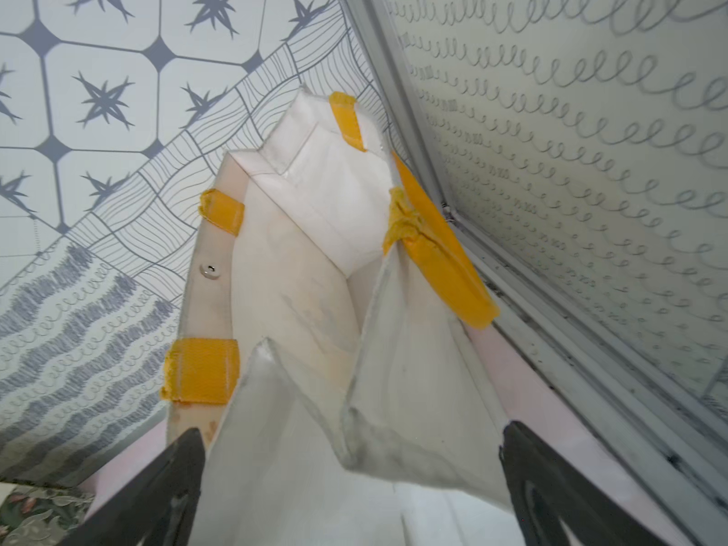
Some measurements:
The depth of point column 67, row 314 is 369 millimetres.
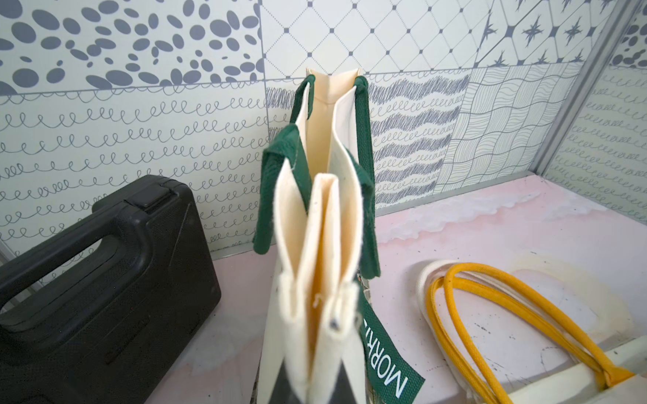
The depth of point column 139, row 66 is 287 millimetres.
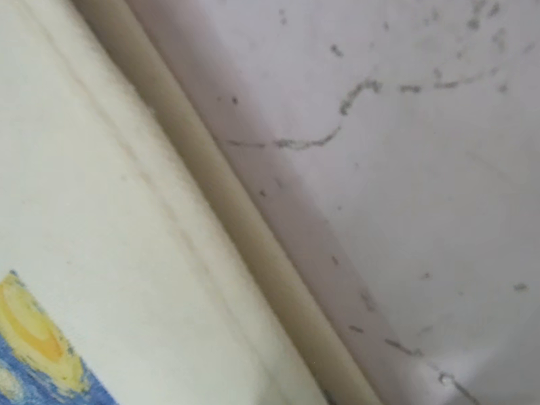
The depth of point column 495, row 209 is 70 millimetres.
